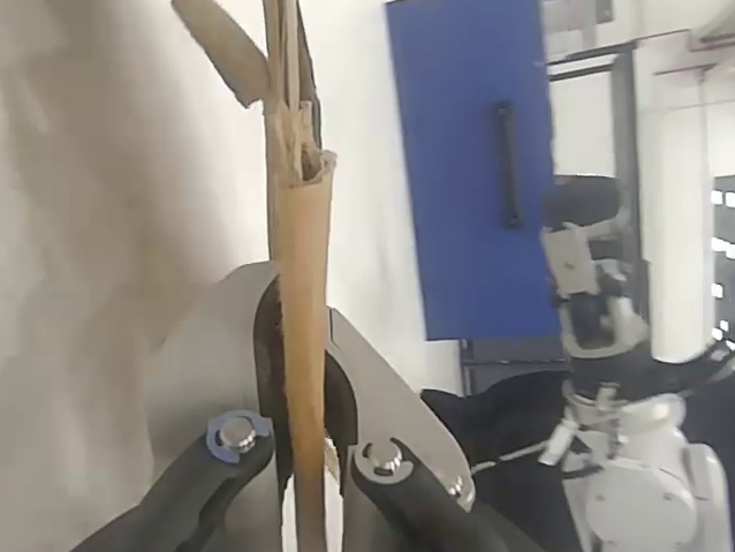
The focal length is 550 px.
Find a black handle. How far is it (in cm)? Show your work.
Position in the image: (499, 110)
Endpoints: (502, 101), (513, 229)
Apparent size = √((513 − 502)² + (229 − 101)²) = 128 px
Physical size ≈ 13.6 cm
Distance from the camera = focal length × physical size ÷ apparent size = 550 × 13.6 ÷ 128 = 58.4 cm
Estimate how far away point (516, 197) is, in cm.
59.8
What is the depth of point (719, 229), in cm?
598.8
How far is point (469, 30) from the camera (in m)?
0.582
